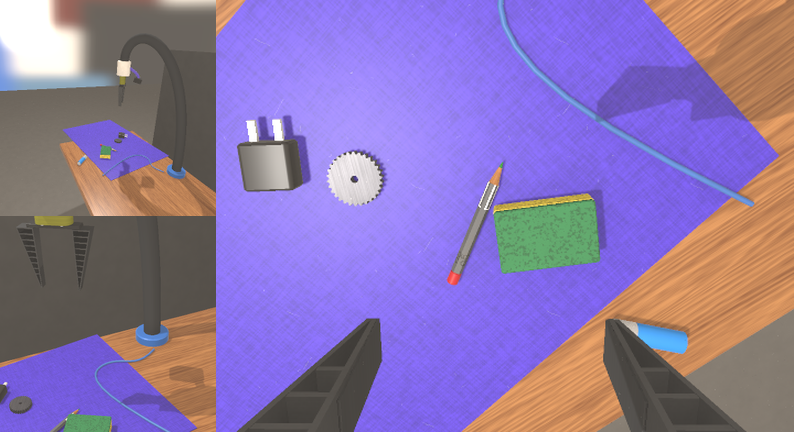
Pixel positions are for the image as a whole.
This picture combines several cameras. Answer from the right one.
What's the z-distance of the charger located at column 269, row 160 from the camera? 393 mm
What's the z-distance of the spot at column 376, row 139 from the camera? 414 mm
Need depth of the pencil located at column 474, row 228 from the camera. 428 mm
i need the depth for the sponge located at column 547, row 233 413 mm
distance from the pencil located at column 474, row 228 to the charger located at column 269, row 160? 184 mm
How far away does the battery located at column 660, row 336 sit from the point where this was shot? 455 mm
